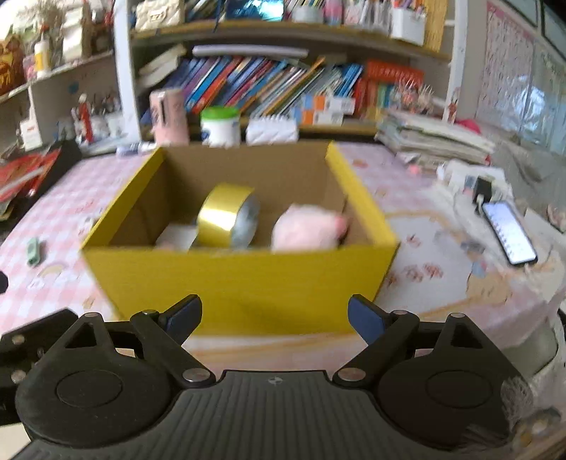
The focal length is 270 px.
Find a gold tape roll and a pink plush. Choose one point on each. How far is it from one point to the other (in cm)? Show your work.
Gold tape roll: pixel (226, 221), depth ≈ 28.7 cm
Pink plush: pixel (305, 227), depth ≈ 27.2 cm
Gap in the image plane ≈ 8.4 cm
Depth gap = 28.7 - 27.2 = 1.5 cm
Straight-line distance = √(gap in the image plane² + depth gap²) = √(8.4² + 1.5²) = 8.5 cm
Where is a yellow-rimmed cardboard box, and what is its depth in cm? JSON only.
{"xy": [254, 291], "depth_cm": 19.6}
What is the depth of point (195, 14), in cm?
49.8
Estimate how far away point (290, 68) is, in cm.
65.2
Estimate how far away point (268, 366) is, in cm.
23.0
